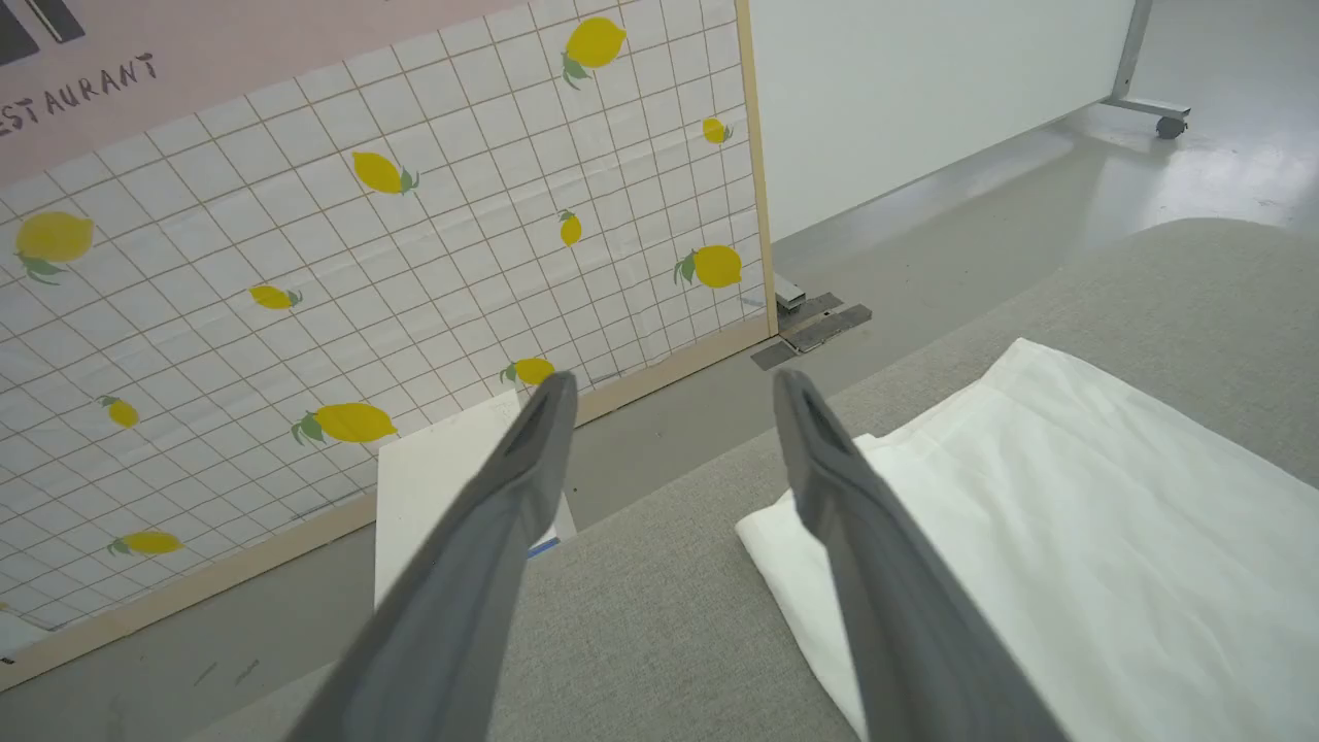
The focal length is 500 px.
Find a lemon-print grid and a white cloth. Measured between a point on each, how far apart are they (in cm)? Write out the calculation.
Lemon-print grid: at (446, 287), depth ≈ 66.9 cm
White cloth: at (1119, 532), depth ≈ 25.2 cm
Gap across the image ≈ 55.5 cm
Depth gap = 66.9 - 25.2 = 41.7 cm
Distance = √(gap across the image² + depth gap²) = √(55.5² + 41.7²) = 69.4 cm
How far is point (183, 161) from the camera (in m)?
0.485
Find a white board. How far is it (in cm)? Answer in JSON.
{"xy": [900, 80], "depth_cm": 94.2}
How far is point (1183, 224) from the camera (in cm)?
46.0
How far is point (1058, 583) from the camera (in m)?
0.242
